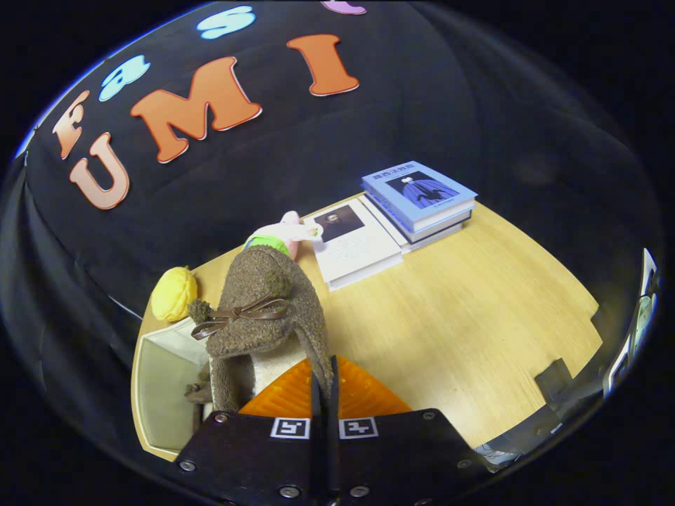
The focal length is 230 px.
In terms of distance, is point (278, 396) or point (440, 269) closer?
point (278, 396)

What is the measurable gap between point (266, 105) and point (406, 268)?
0.639 meters

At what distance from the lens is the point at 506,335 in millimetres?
275

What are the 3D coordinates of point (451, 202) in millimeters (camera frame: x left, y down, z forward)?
(-223, -114, 402)

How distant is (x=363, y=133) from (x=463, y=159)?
0.439 metres

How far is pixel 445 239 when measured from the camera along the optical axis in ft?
1.583

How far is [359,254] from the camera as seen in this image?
0.467m

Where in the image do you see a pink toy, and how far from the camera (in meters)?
(285, 232), 0.486 meters

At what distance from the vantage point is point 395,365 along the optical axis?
301mm

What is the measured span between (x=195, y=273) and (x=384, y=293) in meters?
0.608

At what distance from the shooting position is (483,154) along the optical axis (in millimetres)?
738

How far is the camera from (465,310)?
0.341 metres

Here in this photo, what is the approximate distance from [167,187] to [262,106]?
42.3 centimetres

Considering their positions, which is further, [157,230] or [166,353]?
[157,230]

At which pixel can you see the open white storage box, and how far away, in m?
[162, 393], 0.225 m

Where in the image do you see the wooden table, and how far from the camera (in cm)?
(467, 337), 30.0 cm

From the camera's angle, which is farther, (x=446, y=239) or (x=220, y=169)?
(x=220, y=169)

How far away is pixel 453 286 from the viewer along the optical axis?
0.387 m

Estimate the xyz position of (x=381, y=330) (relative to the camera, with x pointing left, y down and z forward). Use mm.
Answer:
(-75, 147, 360)

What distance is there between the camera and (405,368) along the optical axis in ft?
0.957

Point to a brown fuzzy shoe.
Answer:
(264, 309)

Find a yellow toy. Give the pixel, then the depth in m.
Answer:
[174, 294], 0.478 m
